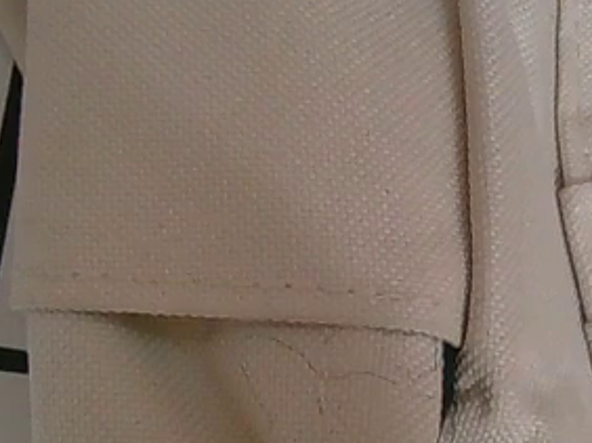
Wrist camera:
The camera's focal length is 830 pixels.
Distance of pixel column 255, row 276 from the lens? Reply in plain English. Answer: Close to 0.103 m.
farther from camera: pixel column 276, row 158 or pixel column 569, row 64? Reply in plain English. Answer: It's pixel column 569, row 64.
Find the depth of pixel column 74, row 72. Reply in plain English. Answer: It's roughly 0.119 m from the lens.
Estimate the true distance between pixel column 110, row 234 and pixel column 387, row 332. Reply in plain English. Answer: Roughly 0.039 m in a straight line.
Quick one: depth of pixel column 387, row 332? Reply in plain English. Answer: I'd estimate 0.097 m.
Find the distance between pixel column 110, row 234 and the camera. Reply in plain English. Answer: It's roughly 0.110 m from the lens.
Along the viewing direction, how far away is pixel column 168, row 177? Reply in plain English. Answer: Close to 0.110 m.
